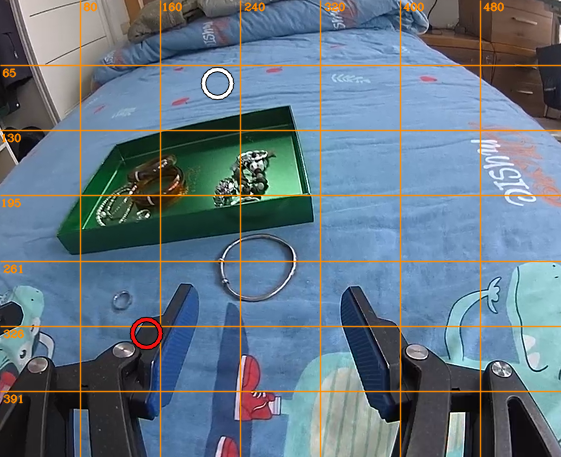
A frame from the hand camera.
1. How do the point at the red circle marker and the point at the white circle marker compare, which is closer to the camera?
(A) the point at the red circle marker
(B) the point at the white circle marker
A
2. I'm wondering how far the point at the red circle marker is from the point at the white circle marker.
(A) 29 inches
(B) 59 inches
A
